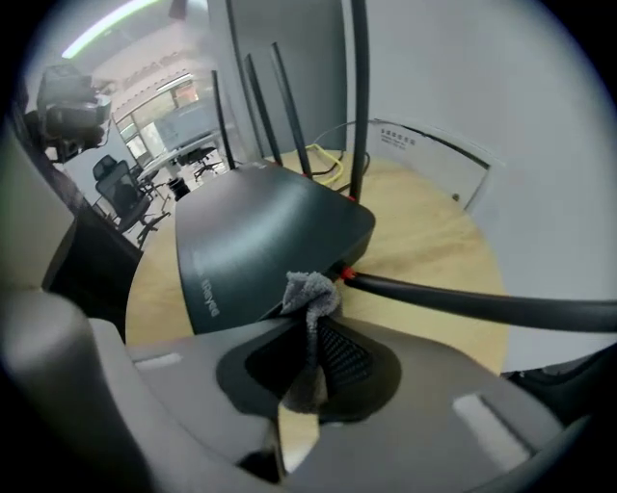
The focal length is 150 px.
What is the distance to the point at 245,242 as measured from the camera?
0.12 metres

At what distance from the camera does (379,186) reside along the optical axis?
0.766ft

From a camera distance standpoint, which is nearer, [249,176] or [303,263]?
[303,263]

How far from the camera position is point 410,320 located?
0.335 feet

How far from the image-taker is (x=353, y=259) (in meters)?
0.12

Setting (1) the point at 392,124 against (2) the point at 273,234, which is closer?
(2) the point at 273,234

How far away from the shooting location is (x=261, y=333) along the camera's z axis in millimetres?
72

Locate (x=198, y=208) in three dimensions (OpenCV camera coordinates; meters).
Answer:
(-0.147, -0.045, 0.161)

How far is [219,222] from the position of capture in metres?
0.14

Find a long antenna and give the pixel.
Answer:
(482, 302)

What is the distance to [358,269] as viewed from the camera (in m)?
0.14

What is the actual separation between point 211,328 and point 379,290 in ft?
0.41

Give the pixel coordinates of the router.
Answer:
(259, 237)

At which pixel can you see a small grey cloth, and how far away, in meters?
[311,293], 0.106 meters

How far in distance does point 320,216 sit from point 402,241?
109 mm

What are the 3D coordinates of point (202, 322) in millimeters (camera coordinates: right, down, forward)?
(-73, 54, 79)

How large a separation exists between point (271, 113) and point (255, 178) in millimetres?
337

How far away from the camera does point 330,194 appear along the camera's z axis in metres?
0.15

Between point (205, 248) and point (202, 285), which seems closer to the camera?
point (202, 285)

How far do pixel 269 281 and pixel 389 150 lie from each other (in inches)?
16.01
